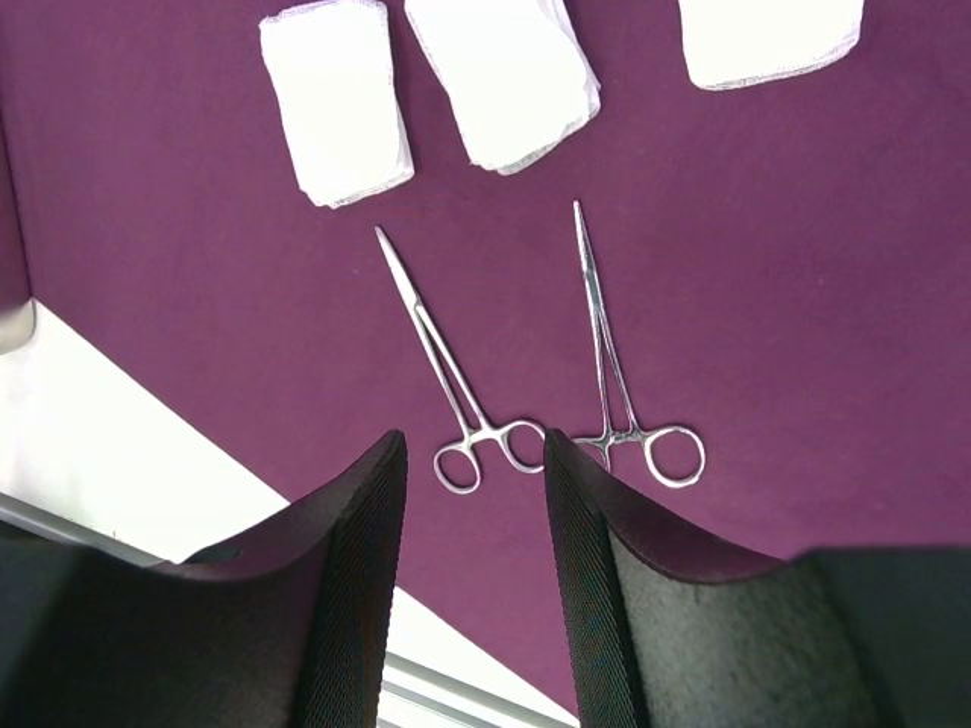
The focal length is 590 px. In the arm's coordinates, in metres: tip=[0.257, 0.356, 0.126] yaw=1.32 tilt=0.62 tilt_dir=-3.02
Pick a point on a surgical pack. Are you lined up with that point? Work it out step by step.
Surgical pack: pixel (771, 34)
Going straight down, the gripper lands at: (542, 339)
Error right in the picture ≈ 0.074 m
Error up in the picture ≈ 0.110 m
Picture right, in the arm's axes = (cos(yaw), sin(yaw)) = (cos(1.32), sin(1.32)) = (0.248, 0.969)
Picture up, in the arm's axes = (-sin(yaw), cos(yaw)) = (-0.969, 0.248)
Move = error right × picture right + error up × picture up = 0.074 × (0.248, 0.969) + 0.110 × (-0.969, 0.248) = (-0.088, 0.099) m
New position = tip + move = (0.257, 0.356) + (-0.088, 0.099) = (0.169, 0.455) m
Distance to move = √((-0.088)² + 0.099²) = 0.132 m
Lined up (within 0.02 m)? 0.132 ≥ 0.02, so no
